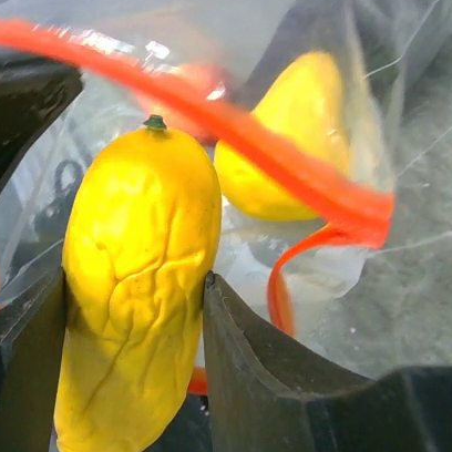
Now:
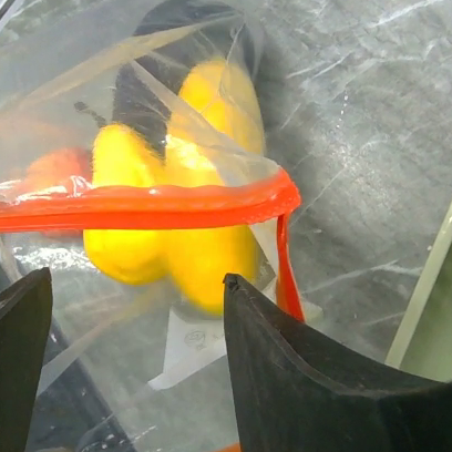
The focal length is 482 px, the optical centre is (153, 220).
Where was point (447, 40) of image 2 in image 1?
out of view
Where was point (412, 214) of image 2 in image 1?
out of view
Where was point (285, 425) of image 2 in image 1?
on the gripper
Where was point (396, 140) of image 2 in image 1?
out of view
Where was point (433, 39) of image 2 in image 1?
out of view
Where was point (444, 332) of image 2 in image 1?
out of view
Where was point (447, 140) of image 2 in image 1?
out of view
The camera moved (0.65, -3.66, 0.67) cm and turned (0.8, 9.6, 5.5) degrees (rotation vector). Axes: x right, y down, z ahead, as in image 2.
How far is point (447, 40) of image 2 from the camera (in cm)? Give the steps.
Match in image 1: out of view, so can't triangulate
Depth ≈ 27.0 cm
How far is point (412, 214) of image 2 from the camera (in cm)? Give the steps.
Match in image 1: out of view, so can't triangulate
Depth ≈ 27.7 cm
